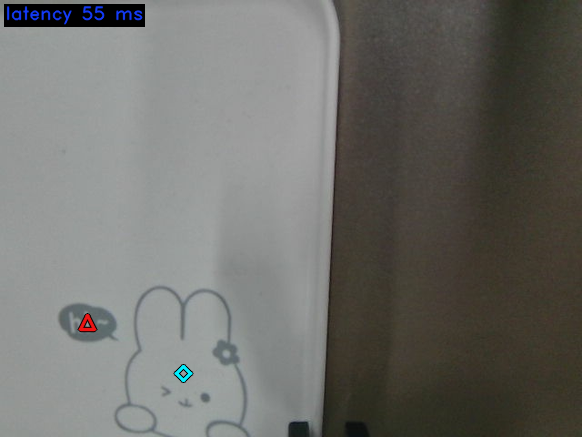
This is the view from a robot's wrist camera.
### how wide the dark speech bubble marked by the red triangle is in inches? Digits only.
0.6

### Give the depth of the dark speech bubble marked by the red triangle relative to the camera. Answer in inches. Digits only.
7.0

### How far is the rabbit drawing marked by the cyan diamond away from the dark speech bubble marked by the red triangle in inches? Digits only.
1.9

